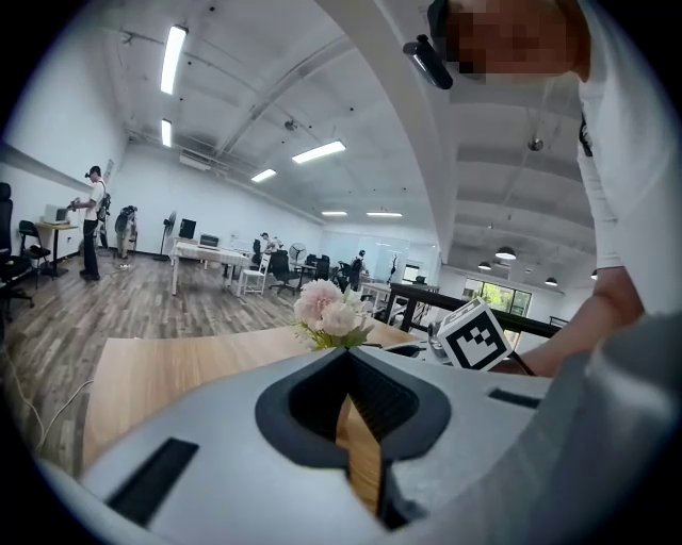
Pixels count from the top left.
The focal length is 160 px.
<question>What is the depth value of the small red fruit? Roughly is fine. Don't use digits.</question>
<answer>Not in frame</answer>
<question>What is the distance between the camera and the point at (264, 262)? Roughly is fine. Don't use digits.</question>
<answer>Three hundred twenty-one centimetres</answer>
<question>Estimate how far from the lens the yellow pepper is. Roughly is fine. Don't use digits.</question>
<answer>No yellow pepper visible</answer>
